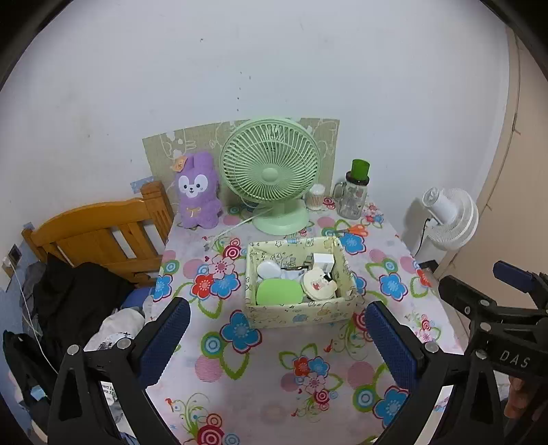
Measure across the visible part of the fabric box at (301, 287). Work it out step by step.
Actual span ~ 17.4 cm
Edge pixels: (298, 240), (304, 324)
Span in pixels = sqrt((304 - 298)**2 + (324 - 240)**2) = 84 px
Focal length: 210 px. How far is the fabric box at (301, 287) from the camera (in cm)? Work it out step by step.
Depth = focal length * actual span / span in pixels = 210 * 17.4 / 84 = 43.5 cm
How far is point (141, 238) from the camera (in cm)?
68.4
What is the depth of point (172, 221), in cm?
65.3
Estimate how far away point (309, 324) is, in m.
0.392
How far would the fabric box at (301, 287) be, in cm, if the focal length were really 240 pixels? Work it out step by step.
Depth = focal length * actual span / span in pixels = 240 * 17.4 / 84 = 49.7 cm
